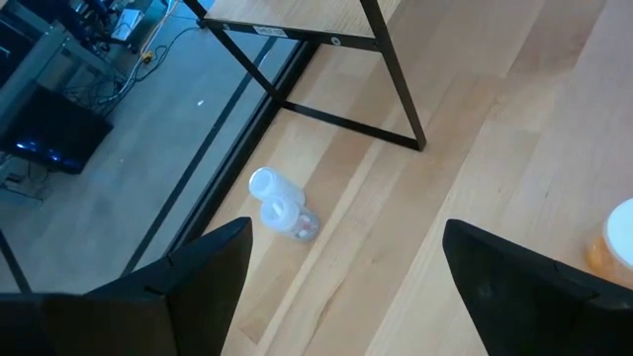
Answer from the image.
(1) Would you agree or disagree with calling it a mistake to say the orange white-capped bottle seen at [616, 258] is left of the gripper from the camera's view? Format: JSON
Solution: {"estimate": "agree"}
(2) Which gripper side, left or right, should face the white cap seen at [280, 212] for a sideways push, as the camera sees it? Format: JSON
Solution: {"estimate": "left"}
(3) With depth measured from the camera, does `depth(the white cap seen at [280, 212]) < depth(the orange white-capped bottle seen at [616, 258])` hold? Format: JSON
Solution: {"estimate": "no"}
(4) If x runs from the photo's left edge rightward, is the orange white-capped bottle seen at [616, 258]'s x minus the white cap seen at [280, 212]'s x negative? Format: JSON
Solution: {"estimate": "no"}
